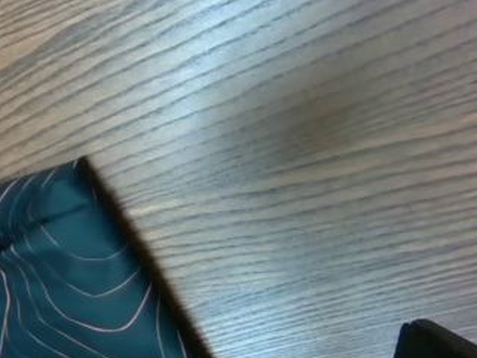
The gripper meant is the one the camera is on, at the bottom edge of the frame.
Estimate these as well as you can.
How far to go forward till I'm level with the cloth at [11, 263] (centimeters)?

19.4

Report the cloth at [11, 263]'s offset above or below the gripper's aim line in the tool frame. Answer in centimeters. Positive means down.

12.2

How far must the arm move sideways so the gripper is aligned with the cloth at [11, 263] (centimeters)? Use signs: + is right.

-10.8

